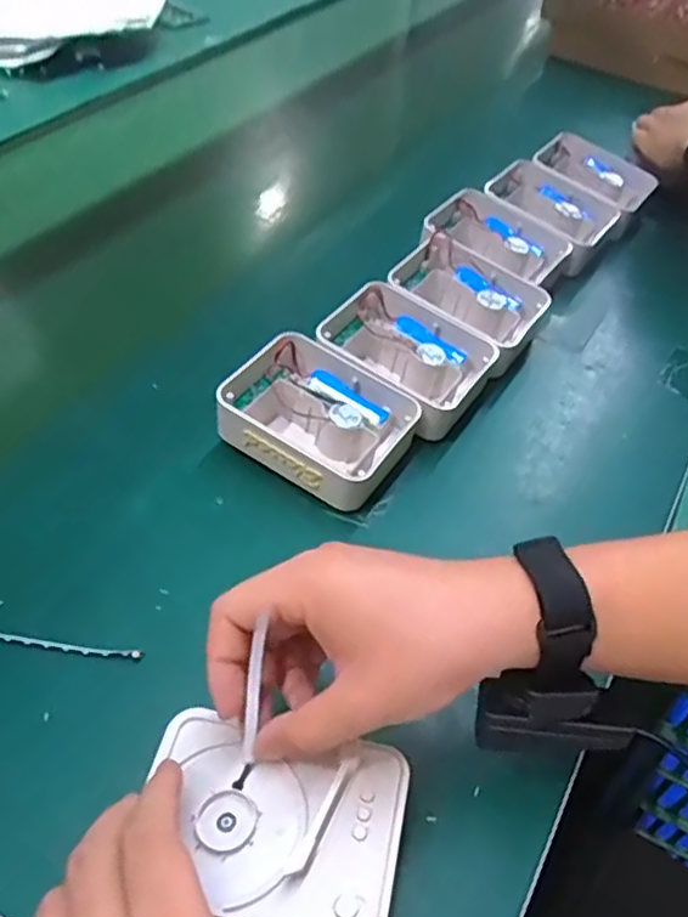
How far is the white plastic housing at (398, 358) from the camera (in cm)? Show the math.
Edge pixels: (355, 293), (472, 404)
Real size ≈ 13.4 cm
Apparent size = √((472 - 355)² + (404 - 293)²) = 161 px
Focal length ≈ 710 px
Depth = focal length · real size / apparent size = 710 · 13.4 / 161 = 59.1 cm
